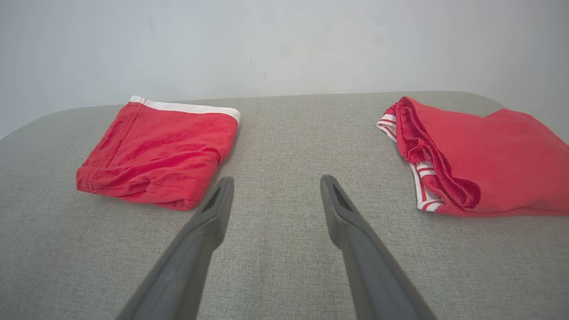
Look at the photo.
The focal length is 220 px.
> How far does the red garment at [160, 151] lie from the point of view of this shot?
Looks like 25.4 cm.
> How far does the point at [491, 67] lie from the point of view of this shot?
Looks like 50.6 cm.
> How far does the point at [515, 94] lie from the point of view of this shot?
Looks like 53.7 cm.
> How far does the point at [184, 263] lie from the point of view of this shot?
Looks like 6.3 cm.
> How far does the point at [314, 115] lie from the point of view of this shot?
Looks like 34.7 cm.
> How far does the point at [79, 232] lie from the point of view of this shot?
Looks like 21.5 cm.
